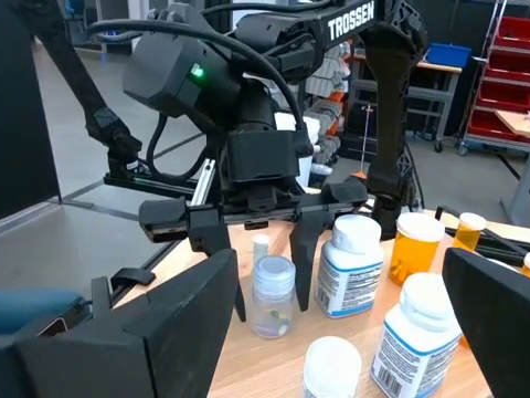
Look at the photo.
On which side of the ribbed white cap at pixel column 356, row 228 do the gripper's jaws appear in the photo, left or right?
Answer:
Left
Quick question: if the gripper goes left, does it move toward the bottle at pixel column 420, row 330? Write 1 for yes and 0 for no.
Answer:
0
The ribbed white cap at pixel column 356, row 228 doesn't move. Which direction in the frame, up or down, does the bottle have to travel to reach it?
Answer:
Up
